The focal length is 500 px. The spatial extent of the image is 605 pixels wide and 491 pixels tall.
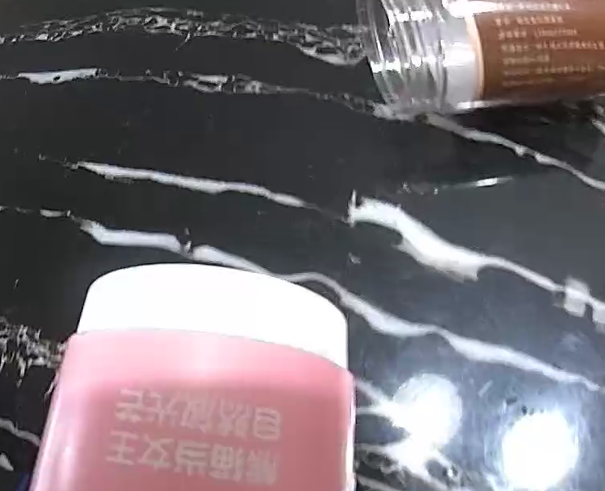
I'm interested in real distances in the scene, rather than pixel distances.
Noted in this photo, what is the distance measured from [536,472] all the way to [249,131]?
0.167 metres

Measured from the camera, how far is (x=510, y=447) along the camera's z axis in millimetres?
143

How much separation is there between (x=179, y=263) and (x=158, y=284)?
0.089m

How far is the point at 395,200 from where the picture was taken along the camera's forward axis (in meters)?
0.182

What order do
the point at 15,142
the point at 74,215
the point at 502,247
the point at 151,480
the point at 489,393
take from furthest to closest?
the point at 15,142 > the point at 74,215 > the point at 502,247 > the point at 489,393 > the point at 151,480

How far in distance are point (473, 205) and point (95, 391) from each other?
0.147 meters

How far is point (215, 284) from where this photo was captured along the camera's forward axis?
93 mm

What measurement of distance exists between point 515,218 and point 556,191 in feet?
0.081

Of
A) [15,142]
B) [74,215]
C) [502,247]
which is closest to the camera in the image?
[502,247]

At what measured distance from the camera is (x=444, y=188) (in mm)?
183

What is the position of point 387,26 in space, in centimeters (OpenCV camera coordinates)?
(3.4, -7.9, 16.6)

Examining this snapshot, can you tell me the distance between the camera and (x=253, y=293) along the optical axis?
9.4 cm

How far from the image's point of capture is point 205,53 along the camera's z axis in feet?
0.745

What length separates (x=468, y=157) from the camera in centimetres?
18.8

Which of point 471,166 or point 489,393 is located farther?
point 471,166

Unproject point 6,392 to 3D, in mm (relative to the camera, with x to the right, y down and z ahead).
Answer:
(-118, 57, 166)

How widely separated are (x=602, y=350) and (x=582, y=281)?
26mm

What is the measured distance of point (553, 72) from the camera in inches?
6.18

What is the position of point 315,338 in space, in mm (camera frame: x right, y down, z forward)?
(3, 18, 96)

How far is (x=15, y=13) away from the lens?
280mm

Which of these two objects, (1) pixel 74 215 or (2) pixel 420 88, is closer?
(2) pixel 420 88

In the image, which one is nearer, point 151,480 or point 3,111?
point 151,480

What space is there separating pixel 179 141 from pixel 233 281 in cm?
12.9
